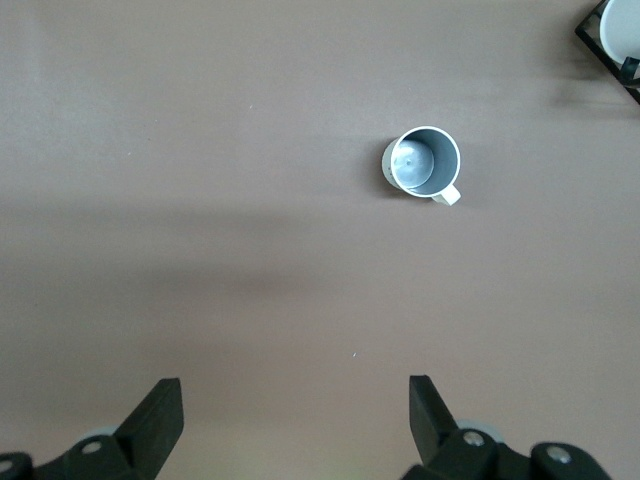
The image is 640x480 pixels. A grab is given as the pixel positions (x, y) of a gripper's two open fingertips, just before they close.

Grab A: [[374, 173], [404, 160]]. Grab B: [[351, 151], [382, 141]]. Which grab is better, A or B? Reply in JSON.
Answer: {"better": "A", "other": "finger_hits_object"}

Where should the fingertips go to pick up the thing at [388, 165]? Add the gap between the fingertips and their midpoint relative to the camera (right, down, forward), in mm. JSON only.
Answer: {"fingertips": [[379, 172], [399, 167]], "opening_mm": 27, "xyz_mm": [89, -95, 512]}

